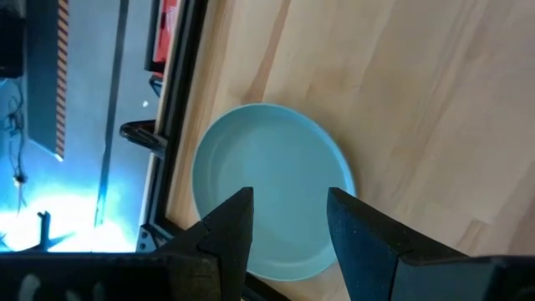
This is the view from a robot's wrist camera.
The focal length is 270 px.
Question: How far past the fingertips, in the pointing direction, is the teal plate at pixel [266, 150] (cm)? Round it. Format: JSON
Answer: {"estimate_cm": 18}

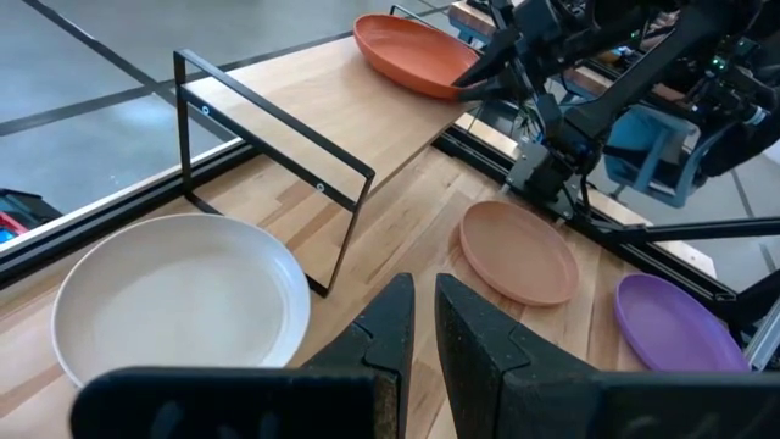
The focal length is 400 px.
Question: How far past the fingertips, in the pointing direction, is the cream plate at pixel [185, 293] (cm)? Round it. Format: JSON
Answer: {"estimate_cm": 23}

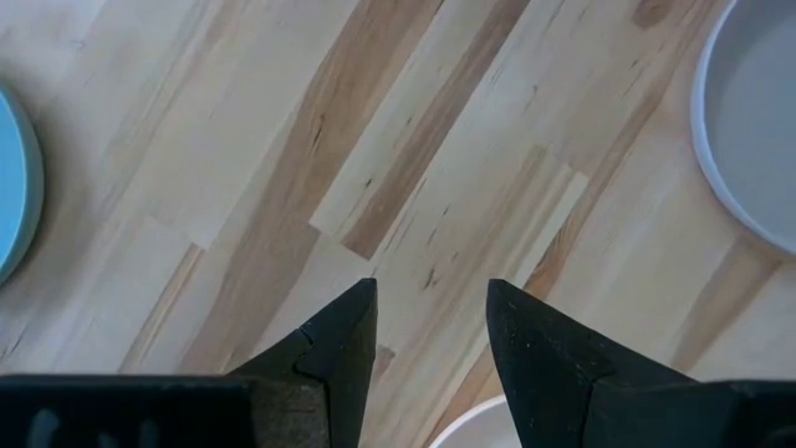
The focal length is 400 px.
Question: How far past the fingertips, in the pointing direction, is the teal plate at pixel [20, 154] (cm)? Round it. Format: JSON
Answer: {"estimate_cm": 15}

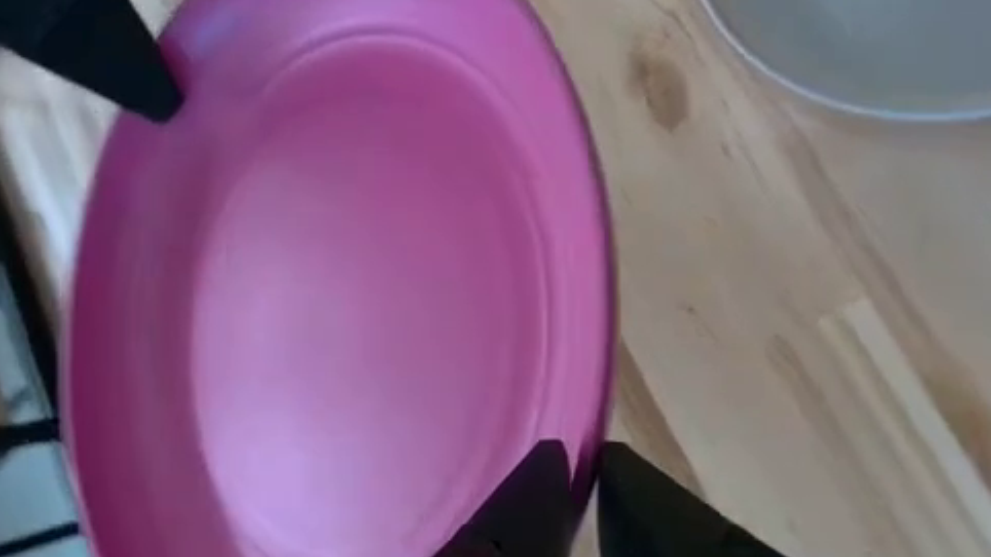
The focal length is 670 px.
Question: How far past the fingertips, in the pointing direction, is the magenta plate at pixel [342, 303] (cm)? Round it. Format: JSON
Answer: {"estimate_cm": 6}

